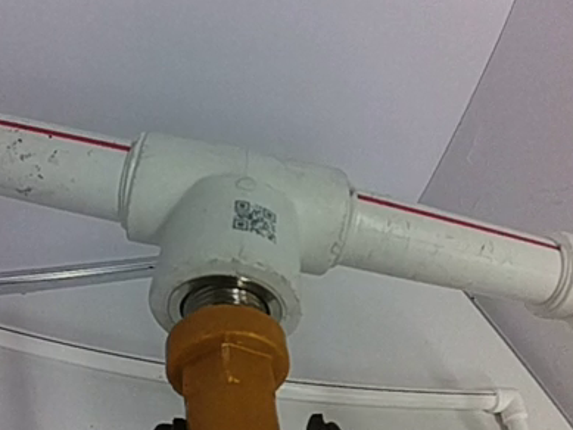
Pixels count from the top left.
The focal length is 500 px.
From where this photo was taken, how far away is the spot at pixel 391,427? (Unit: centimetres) 54.4 cm
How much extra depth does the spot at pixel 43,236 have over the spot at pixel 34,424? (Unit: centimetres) 13.5 cm
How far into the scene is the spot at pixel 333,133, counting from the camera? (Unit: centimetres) 67.6 cm
